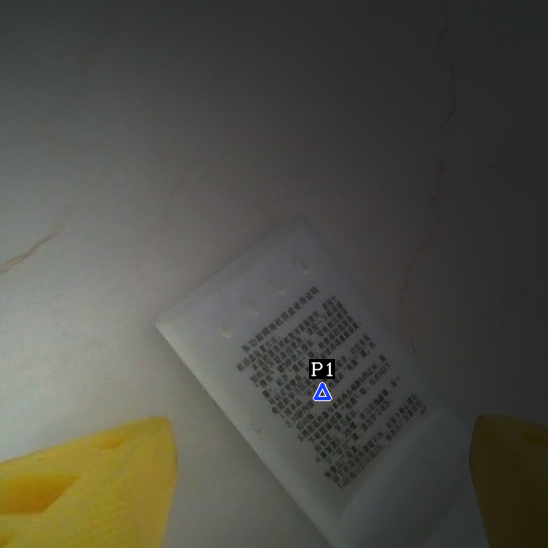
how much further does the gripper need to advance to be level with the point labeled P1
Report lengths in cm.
2.5 centimeters

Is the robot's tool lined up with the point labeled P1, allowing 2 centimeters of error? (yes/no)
yes

